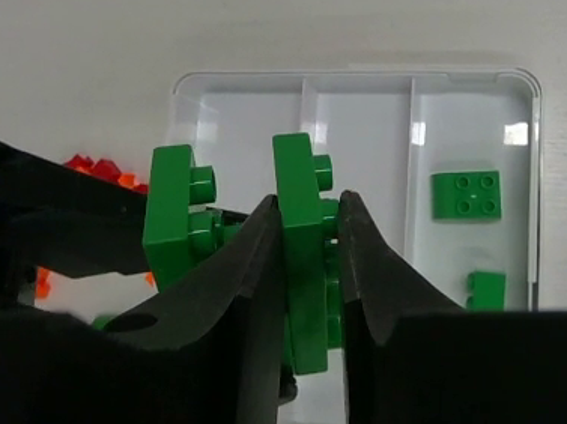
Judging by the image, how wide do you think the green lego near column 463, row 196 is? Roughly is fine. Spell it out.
Three centimetres
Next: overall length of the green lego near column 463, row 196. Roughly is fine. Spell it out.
Five centimetres
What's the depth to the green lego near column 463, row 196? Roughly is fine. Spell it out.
Forty centimetres
